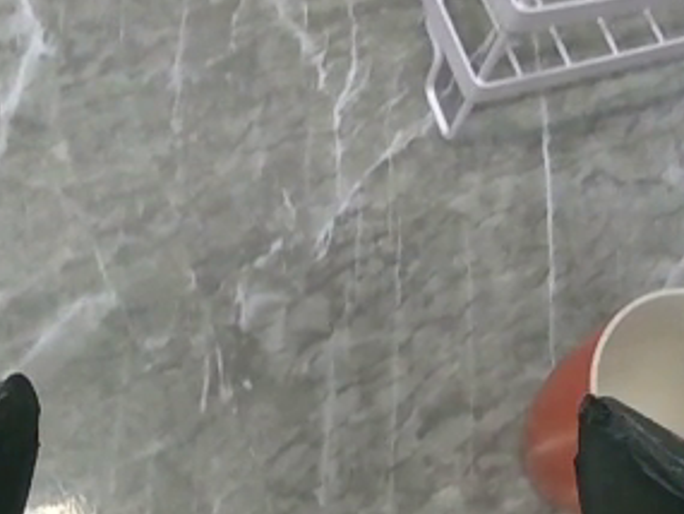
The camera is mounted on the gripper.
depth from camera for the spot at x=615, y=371 It's roughly 374 mm from the lens.
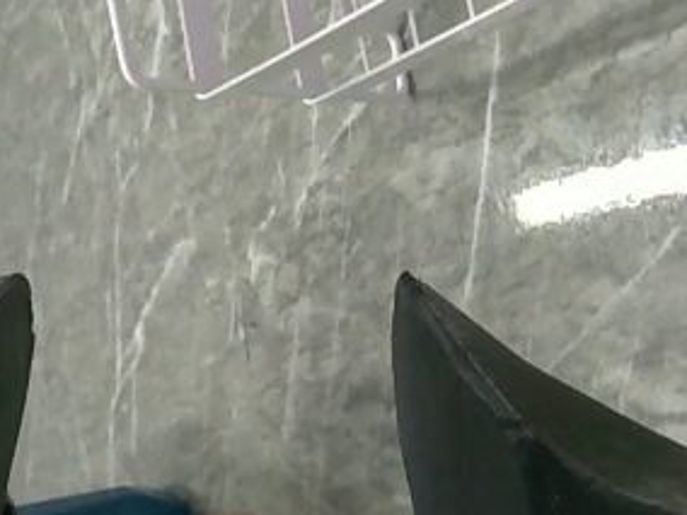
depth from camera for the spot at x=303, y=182 It's roughly 472 mm from the lens.
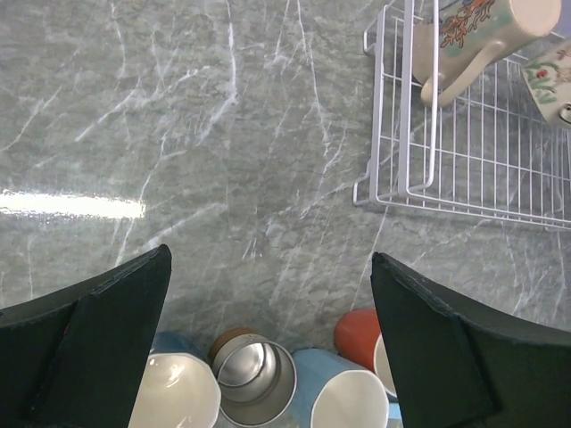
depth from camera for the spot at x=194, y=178 It's roughly 393 mm from the lens.
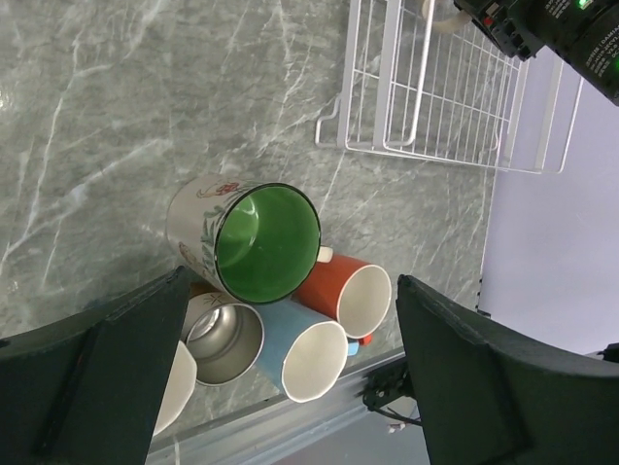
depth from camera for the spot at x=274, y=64 It's roughly 403 mm from the lens.
